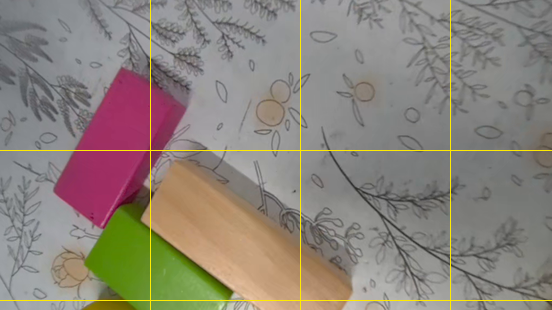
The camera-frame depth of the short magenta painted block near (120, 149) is 0.158 metres.
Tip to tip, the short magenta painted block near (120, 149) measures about 0.062 metres.
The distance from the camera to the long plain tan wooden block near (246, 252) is 0.153 metres.
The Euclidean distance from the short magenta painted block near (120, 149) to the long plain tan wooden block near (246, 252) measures 0.069 metres.
